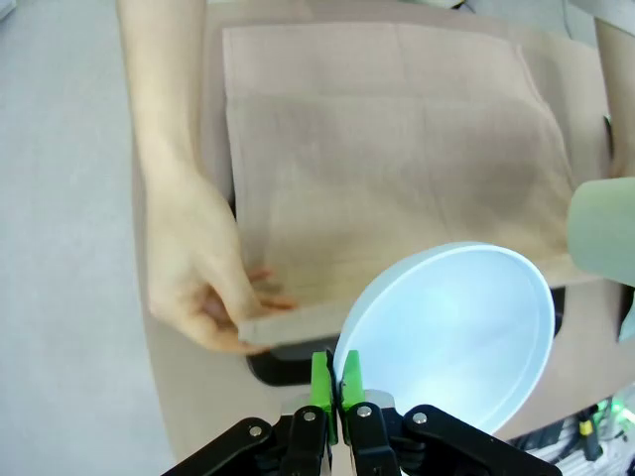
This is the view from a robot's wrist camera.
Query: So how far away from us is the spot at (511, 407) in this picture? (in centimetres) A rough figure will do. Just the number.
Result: 16
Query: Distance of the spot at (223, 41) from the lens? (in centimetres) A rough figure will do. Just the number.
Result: 35
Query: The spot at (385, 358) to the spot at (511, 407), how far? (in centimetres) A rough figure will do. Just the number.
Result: 8
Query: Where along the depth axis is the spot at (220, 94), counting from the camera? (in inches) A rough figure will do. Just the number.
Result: 14
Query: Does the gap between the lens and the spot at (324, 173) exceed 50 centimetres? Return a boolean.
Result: false
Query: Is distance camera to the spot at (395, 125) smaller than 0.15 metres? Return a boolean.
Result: false
